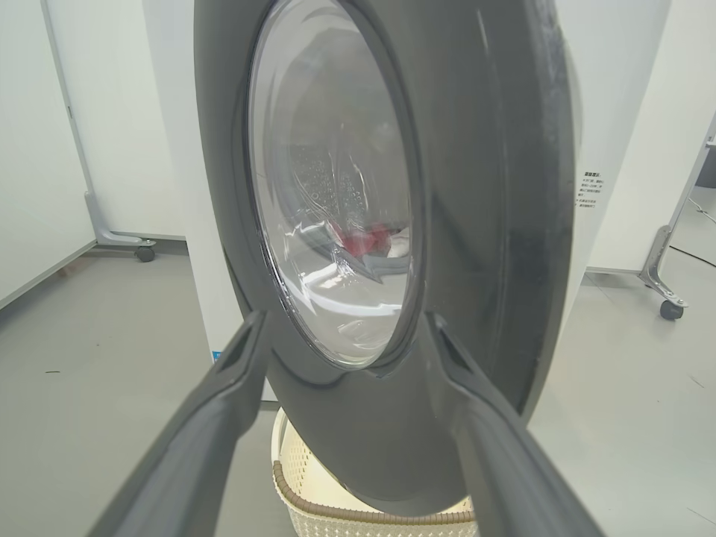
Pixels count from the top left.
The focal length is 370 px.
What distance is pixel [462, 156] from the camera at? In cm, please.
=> ~11.7 cm.
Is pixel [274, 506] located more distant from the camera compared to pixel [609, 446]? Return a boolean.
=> False
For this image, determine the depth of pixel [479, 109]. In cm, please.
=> ~10.8 cm.
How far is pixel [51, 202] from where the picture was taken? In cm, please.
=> ~101.5 cm.
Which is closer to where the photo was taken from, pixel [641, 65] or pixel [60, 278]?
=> Pixel [641, 65].
